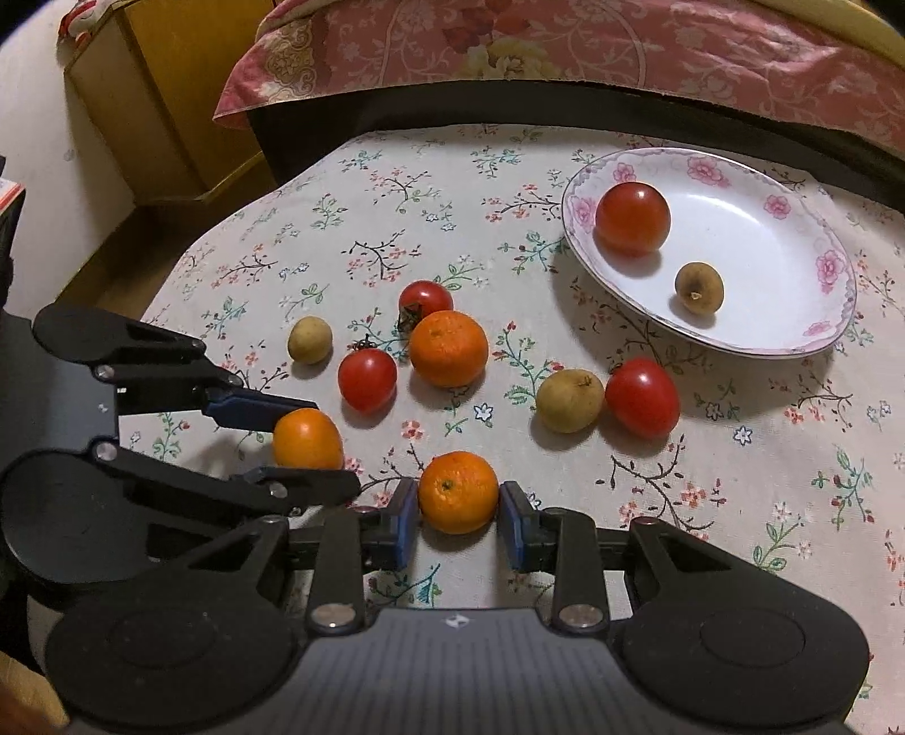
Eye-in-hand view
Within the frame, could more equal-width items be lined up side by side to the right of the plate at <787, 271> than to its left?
no

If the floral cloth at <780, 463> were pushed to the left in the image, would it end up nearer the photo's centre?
yes

